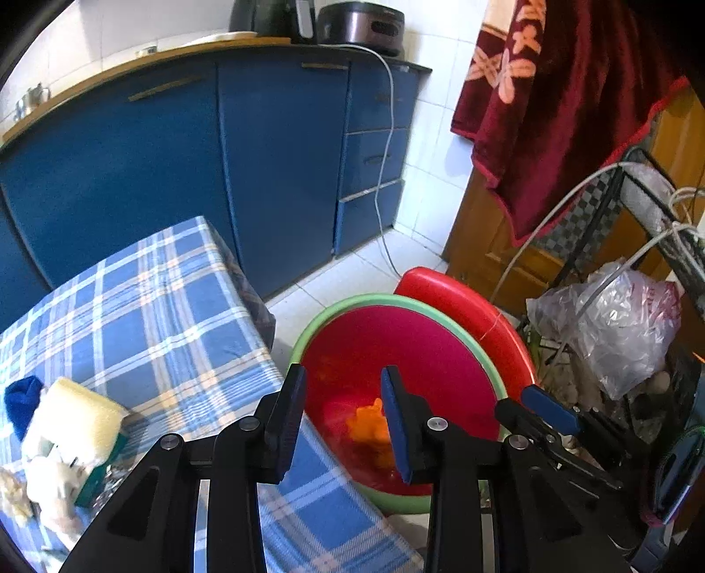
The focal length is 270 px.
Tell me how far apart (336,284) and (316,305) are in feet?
0.413

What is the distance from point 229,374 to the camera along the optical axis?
0.184 metres

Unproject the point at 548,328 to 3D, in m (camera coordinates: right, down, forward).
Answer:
(0.332, 0.044, 0.357)

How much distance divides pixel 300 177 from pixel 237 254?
0.272 metres

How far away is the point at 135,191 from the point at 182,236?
25.5 cm

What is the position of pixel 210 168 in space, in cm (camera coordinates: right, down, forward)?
(-28.8, -28.2, 47.4)

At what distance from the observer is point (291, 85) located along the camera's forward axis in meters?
0.470

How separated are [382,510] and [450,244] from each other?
1.059 metres

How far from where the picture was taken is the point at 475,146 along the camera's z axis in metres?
0.536

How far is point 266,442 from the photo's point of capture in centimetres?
7.2

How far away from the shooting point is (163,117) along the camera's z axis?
32.2 centimetres

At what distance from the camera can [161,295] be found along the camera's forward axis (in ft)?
0.730

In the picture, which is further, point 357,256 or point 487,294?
point 357,256

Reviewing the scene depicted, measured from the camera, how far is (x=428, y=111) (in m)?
0.820

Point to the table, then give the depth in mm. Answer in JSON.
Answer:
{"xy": [168, 318], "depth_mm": 208}

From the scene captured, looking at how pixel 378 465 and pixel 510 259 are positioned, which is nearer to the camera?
pixel 378 465

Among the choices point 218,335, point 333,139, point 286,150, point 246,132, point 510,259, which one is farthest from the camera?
point 510,259

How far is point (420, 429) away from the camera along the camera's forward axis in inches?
3.04
